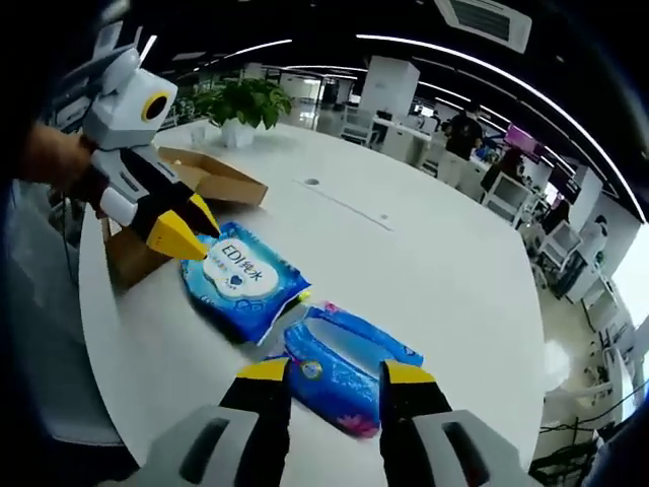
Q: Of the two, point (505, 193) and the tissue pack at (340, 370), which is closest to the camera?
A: The tissue pack at (340, 370).
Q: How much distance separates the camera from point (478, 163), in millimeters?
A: Roughly 2210 millimeters.
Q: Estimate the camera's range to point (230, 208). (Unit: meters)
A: Roughly 0.392 meters.
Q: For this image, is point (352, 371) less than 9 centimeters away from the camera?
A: No.
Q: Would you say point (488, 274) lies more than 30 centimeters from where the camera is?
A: Yes.
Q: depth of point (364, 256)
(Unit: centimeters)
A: Roughly 35.8 centimeters.
